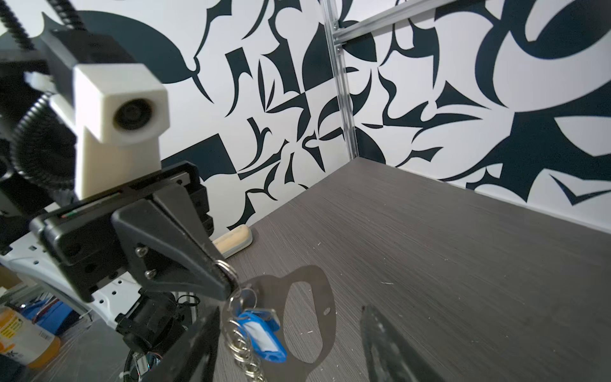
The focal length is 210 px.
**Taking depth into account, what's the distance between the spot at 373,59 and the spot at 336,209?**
Estimated: 44.6 cm.

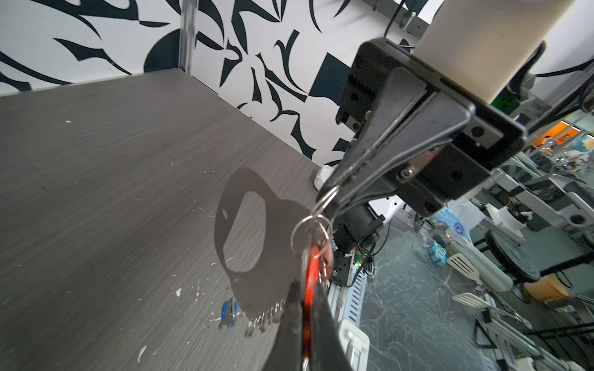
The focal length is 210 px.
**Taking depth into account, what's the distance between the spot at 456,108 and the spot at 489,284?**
Estimated: 78.8 cm.

